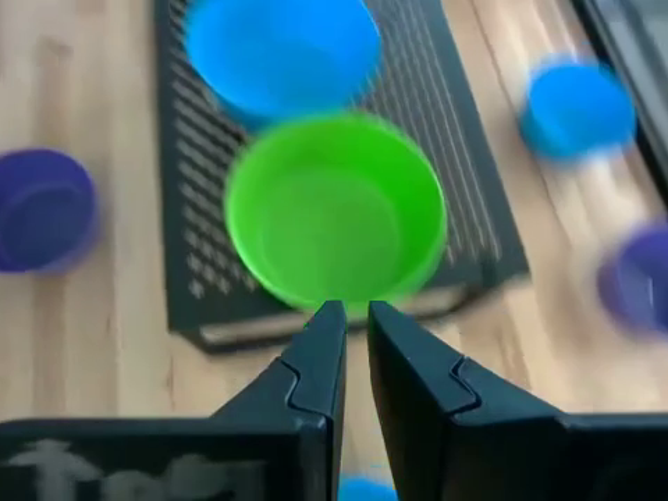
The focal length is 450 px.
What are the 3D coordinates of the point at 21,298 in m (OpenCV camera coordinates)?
(-0.279, 0.043, 0.396)

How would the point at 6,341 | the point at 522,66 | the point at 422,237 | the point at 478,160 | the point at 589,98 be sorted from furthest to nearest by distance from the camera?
the point at 522,66, the point at 589,98, the point at 6,341, the point at 478,160, the point at 422,237

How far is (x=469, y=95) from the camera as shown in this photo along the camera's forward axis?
33.7 centimetres

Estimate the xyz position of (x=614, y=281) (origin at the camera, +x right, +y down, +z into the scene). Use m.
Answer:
(0.270, 0.030, 0.440)

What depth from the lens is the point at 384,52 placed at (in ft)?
1.125

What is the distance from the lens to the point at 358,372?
41.1 centimetres

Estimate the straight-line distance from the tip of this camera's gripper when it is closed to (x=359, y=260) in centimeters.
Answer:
17.0

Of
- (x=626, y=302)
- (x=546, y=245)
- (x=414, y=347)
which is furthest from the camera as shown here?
(x=546, y=245)

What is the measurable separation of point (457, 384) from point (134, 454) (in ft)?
0.151

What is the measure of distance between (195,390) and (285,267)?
18.5 cm

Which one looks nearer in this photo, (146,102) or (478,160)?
(478,160)

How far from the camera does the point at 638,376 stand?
0.437m

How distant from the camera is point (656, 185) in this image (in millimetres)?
514

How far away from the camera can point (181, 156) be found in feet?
0.967

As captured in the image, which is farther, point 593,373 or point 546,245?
point 546,245

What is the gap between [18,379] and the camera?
14.72 inches

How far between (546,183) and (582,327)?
0.159 metres

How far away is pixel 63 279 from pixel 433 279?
0.332 m

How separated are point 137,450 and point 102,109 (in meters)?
0.517

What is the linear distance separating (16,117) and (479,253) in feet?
1.545

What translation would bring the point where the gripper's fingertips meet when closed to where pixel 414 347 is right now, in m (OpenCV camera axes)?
(0.006, -0.001, -0.029)

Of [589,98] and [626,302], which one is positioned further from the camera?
[589,98]

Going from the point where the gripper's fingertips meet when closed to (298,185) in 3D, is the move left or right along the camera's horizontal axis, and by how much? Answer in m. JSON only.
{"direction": "left", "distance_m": 0.030}

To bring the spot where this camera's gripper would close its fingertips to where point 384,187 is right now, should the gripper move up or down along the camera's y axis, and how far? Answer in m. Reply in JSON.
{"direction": "up", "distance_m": 0.058}

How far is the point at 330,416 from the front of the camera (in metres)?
0.061

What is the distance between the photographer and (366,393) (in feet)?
1.330

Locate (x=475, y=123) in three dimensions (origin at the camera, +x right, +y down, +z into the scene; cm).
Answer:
(10.2, -9.2, 32.9)
